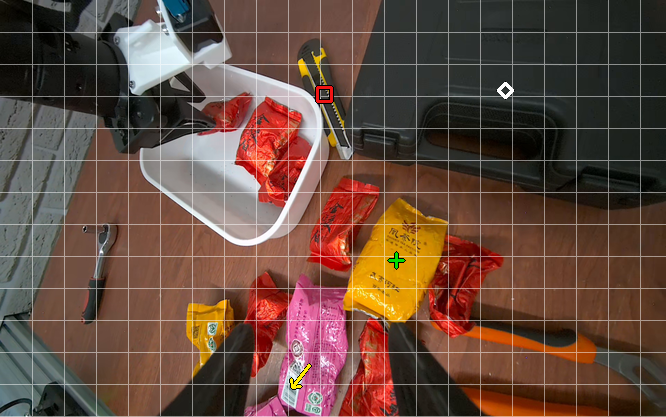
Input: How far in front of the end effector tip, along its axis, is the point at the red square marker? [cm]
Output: 25.4cm
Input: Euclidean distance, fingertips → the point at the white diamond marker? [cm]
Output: 20.5cm
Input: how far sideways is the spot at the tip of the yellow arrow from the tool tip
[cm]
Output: left 2.9cm
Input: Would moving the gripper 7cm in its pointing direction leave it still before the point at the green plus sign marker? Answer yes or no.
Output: yes
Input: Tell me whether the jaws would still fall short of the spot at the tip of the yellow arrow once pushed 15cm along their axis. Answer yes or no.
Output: no
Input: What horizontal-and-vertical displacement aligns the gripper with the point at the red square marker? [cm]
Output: right 0.0cm, up 7.3cm
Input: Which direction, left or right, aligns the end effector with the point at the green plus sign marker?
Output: right
